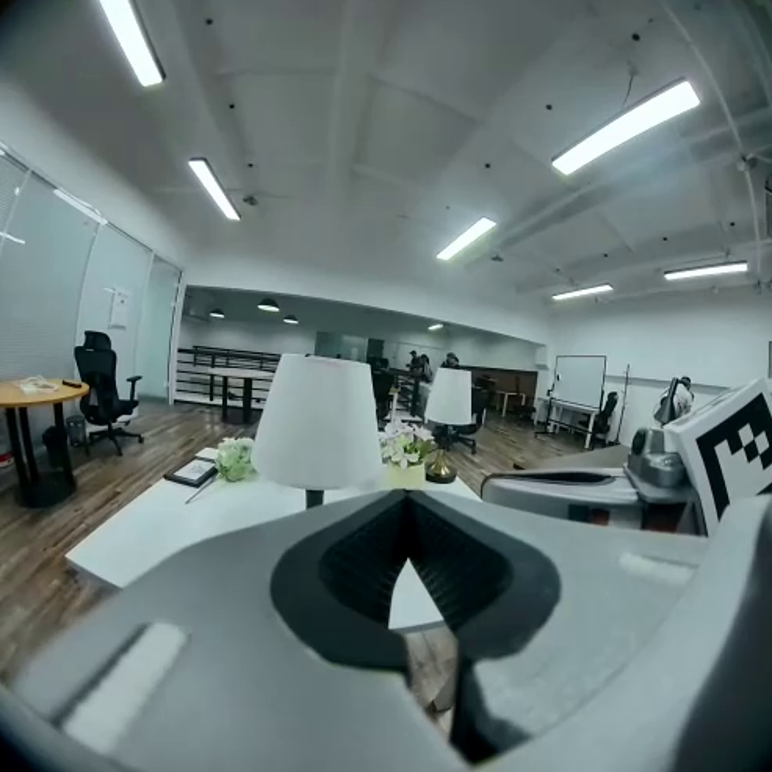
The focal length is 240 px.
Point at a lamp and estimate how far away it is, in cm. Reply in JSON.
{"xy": [315, 442], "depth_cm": 29.4}
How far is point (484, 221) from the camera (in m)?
2.215
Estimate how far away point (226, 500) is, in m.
0.437
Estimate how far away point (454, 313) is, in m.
4.527
